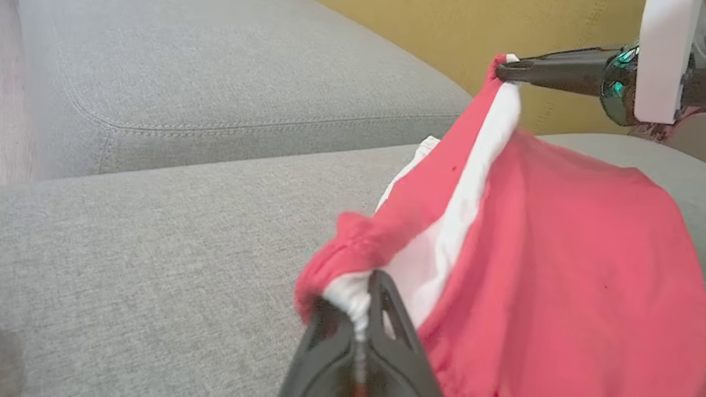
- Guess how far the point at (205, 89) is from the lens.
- 449 millimeters.
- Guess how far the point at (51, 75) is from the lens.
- 487 millimeters.
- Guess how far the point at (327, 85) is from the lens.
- 527 millimeters.
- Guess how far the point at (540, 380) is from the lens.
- 128 millimeters.
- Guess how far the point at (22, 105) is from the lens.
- 1062 millimeters.
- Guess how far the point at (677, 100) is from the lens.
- 222 millimeters.
